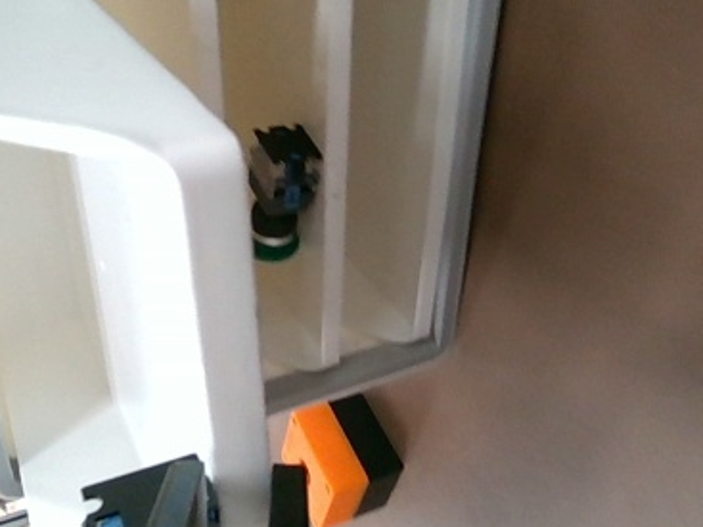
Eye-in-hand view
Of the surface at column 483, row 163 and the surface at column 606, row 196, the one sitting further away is the surface at column 483, row 163.
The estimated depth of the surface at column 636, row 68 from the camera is 322mm.
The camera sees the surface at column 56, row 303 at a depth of 399mm.
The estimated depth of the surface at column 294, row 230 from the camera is 439mm.
